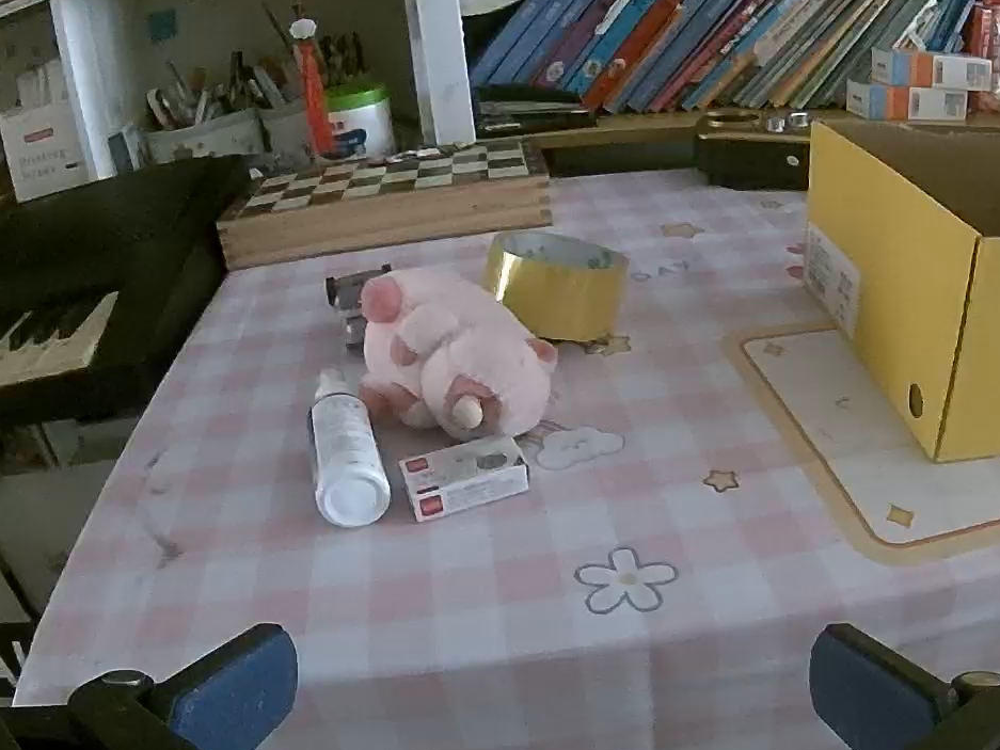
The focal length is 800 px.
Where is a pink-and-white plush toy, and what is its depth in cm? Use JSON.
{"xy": [451, 361], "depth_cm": 37.1}
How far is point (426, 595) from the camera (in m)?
0.320
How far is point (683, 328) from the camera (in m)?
0.492
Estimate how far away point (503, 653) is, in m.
0.292
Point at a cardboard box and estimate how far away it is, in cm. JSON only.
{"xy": [43, 143], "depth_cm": 76.6}
